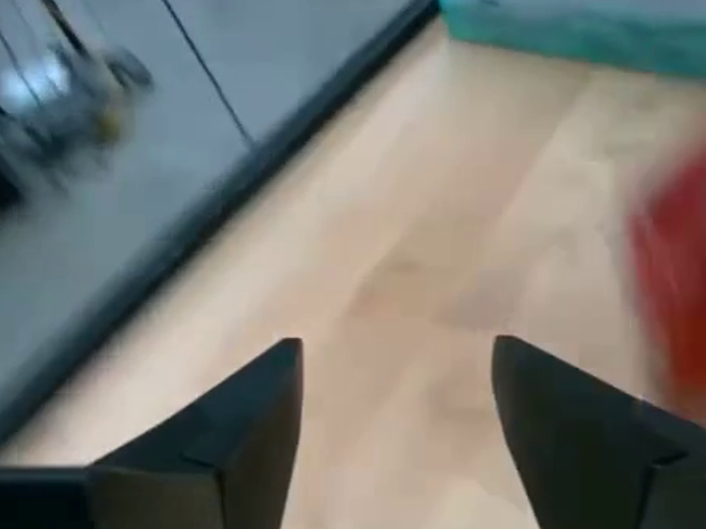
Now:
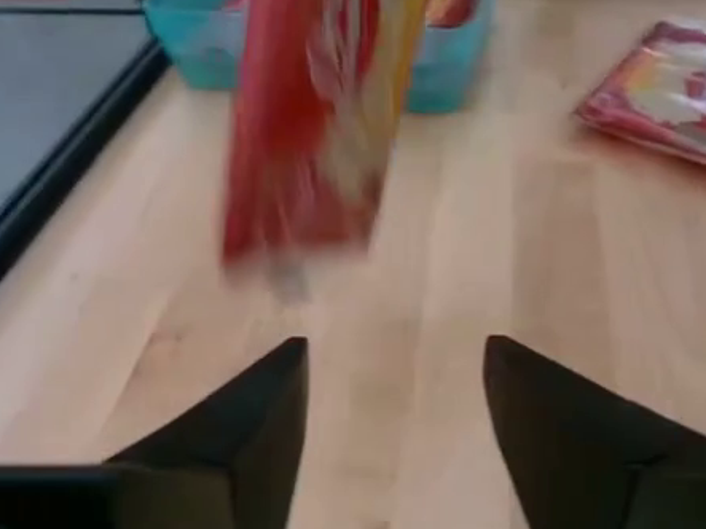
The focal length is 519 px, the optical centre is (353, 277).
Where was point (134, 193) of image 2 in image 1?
[385, 133]
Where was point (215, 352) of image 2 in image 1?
[436, 292]
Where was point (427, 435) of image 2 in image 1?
hidden
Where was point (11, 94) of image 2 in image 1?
[281, 45]
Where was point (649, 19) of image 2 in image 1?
out of view
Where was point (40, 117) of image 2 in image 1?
[300, 67]
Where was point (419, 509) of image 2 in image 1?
hidden
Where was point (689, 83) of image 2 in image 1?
out of view
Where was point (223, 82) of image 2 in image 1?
[489, 34]
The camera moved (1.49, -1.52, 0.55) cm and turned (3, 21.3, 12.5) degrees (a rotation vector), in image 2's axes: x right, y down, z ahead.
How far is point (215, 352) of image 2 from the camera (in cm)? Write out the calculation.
Match in image 1: (436, 292)
Lens distortion: small
With the camera's turn undone = (436, 292) rotated by (-3, -21.3, -12.5) degrees = (247, 322)
Parallax in x = 247 - 215 = 32 px
Pixels from centre = 247 - 353 = -106 px
Depth = (focal length * move right - pixels from centre * move ahead) / parallax = (519 * 1.49 - (-106) * 0.55) / 32 = (773.31 - (-58.3)) / 32 = 831.61 / 32 = 26.0 cm
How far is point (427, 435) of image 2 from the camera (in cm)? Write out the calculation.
Match in image 1: hidden, so can't triangulate
Estimated depth ≈ 22.8 cm
